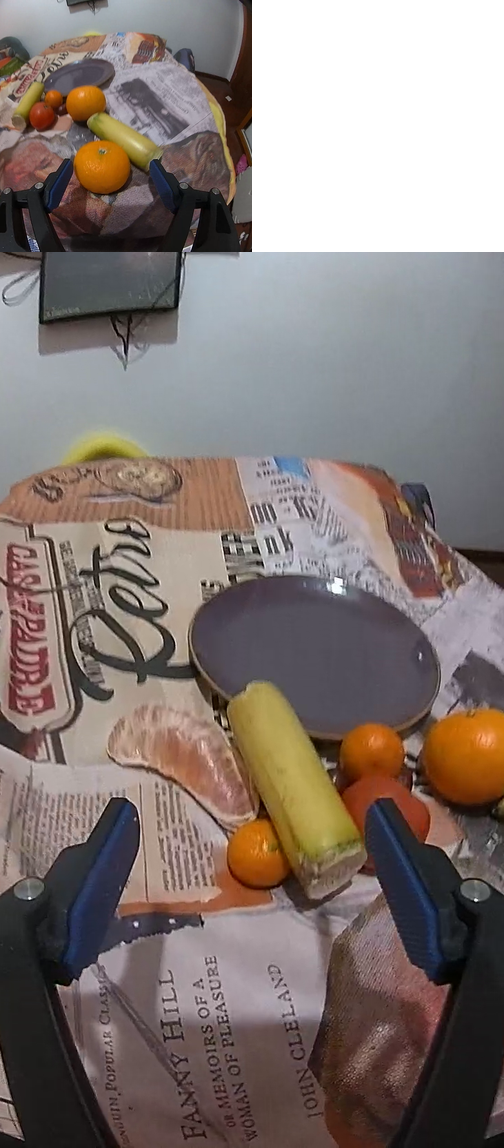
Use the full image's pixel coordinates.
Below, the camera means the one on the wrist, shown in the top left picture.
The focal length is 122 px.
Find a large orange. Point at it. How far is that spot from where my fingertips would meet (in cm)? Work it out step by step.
Where the fingertips would meet: pixel (111, 163), depth ~ 12.9 cm
Large orange: pixel (102, 166), depth ~ 11.2 cm
Ahead = object depth - fingertip depth = 11.2 - 12.9 = -1.7 cm
Right of the fingertips ~ -0.9 cm
Down from the fingertips ~ -0.2 cm
Straight-line distance = sqrt(ahead**2 + right**2 + down**2) = sqrt((-1.7)**2 + (-0.9)**2 + (-0.2)**2) = 1.9 cm
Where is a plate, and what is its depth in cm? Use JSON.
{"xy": [79, 77], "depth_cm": 29.7}
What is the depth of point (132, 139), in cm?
15.1
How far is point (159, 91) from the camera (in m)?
0.24
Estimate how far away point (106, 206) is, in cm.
11.6
